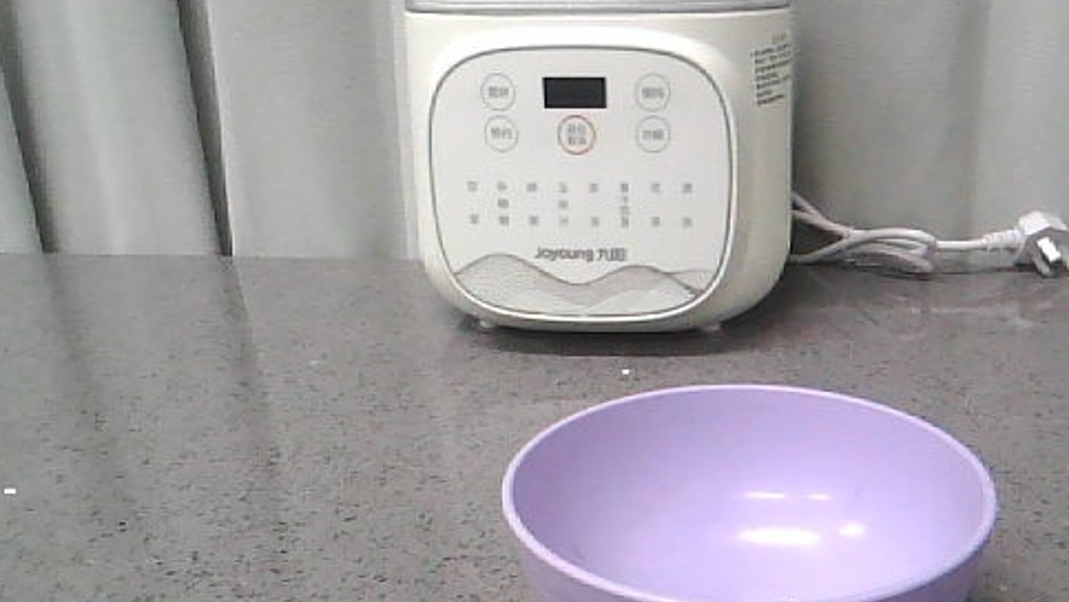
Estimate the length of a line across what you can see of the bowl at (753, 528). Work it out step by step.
Physical span ≈ 12.4 cm
Edges: (504, 494), (977, 559)
Apparent span = √((977 - 504)² + (559 - 494)²) = 477 px
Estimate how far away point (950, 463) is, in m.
0.315
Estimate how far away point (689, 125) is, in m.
0.511
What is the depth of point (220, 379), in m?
0.543
